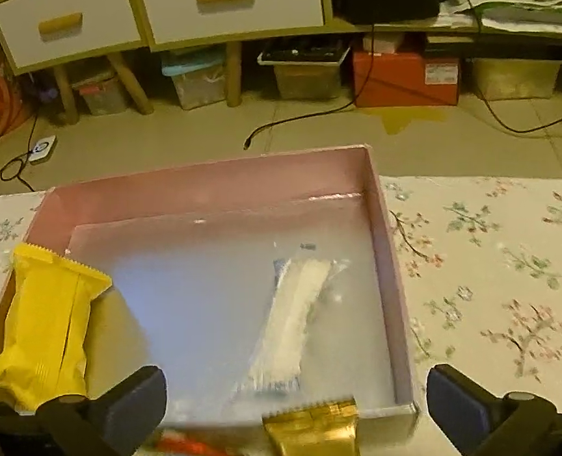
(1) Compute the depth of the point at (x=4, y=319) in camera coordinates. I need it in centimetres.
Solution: Roughly 27.6 cm.
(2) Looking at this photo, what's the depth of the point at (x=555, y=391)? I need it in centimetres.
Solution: Approximately 23.2 cm.
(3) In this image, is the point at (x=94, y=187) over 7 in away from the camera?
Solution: yes
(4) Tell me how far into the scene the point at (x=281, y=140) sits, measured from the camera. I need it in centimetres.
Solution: 99.9 cm or so.
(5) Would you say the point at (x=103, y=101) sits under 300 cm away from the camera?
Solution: yes
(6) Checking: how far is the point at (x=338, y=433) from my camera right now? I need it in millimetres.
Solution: About 193 mm.
